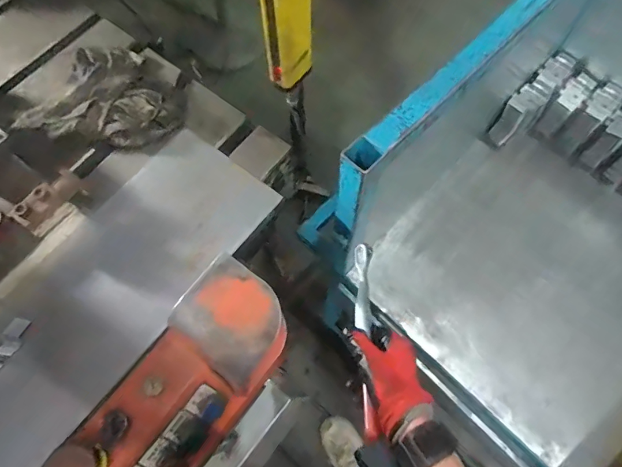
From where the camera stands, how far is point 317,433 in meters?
1.305

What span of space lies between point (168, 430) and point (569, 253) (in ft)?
2.596

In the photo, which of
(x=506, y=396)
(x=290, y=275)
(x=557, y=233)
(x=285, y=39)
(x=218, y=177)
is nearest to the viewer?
(x=285, y=39)

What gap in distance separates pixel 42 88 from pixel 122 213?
280mm

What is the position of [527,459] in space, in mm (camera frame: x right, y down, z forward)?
(368, 383, 746)

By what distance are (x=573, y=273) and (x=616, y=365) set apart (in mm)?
177

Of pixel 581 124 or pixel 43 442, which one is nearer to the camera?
pixel 43 442

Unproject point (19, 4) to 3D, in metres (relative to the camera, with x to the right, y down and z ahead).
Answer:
(-0.520, -0.408, 0.774)

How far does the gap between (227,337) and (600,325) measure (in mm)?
706

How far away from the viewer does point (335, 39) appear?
2234mm

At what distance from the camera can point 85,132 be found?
654mm

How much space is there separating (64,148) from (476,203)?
2.489 ft

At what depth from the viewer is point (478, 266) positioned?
86.9 cm

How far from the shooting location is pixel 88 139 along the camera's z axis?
657 millimetres

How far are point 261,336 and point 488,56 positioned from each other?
17.90 inches

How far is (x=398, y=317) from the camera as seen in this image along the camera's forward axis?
831mm

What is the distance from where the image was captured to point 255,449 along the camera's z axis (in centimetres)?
123.6

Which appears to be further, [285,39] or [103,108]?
[103,108]

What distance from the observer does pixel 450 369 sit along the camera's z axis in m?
0.795

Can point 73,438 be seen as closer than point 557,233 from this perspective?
Yes

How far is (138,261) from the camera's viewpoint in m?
0.596

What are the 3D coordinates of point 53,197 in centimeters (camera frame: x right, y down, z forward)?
(-33.3, -4.7, 56.3)

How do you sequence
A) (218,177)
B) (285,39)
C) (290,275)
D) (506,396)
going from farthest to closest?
(290,275) > (506,396) > (218,177) > (285,39)
